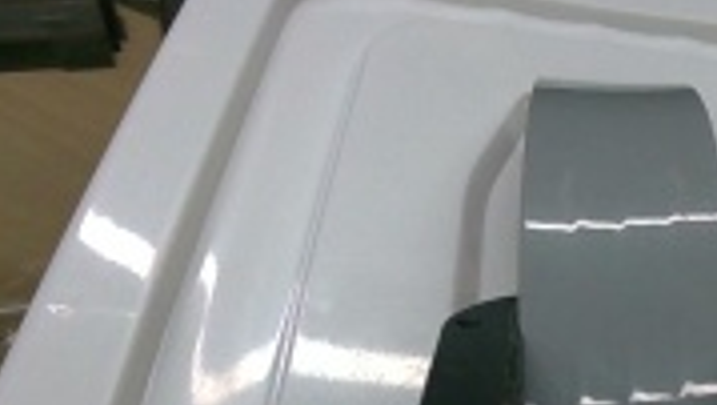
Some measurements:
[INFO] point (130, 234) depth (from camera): 18cm
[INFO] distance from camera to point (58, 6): 31cm
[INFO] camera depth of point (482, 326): 9cm
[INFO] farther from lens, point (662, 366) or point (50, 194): point (50, 194)
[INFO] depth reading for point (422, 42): 24cm
